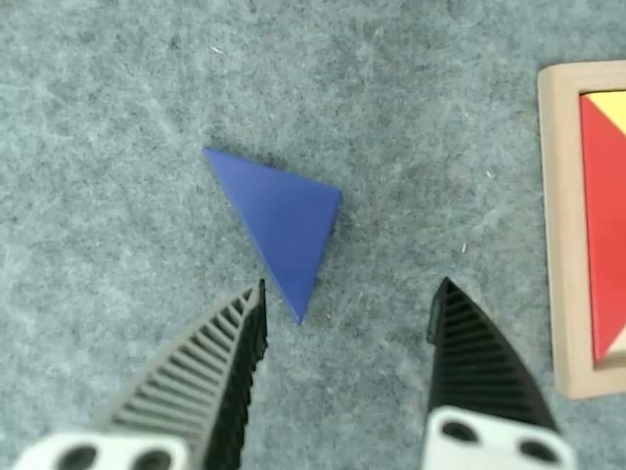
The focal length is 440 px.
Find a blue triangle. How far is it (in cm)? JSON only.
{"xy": [279, 215], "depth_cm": 14.6}
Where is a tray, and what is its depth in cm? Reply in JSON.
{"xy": [556, 196], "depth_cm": 16.3}
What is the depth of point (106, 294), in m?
0.150
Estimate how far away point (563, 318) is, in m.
0.163
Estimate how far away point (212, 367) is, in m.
0.093
